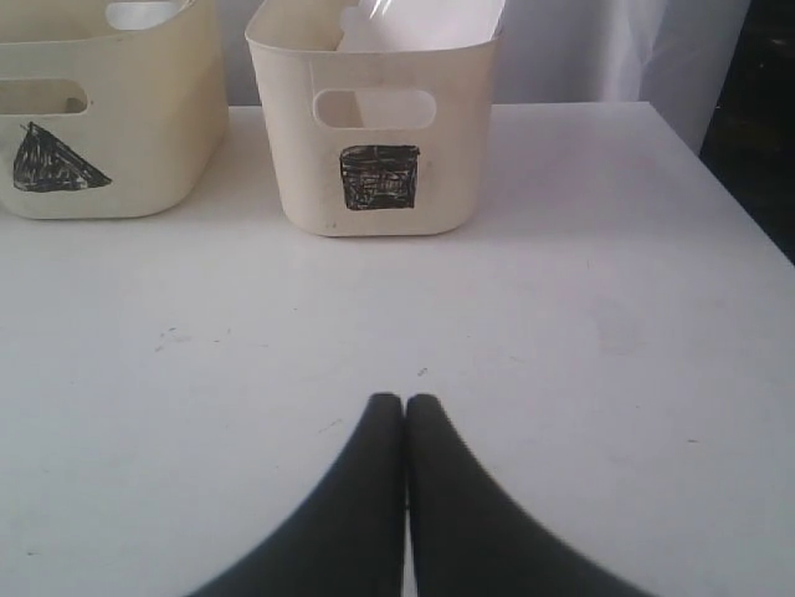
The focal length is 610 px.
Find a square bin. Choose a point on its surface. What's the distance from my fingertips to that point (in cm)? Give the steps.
Where the fingertips would meet: at (393, 436), depth ≈ 12.0 cm
Square bin: at (379, 138), depth ≈ 43.1 cm
Forward = object depth - fingertip depth = 43.1 - 12.0 = 31.1 cm
Right of the fingertips ≈ -1.1 cm
Down from the fingertips ≈ -12.7 cm
Total distance = √(forward² + right² + down²) = √(31.1² + (-1.1)² + (-12.7)²) = 33.6 cm
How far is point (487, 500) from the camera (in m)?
0.081
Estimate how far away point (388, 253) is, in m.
0.482
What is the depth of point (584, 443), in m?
0.326
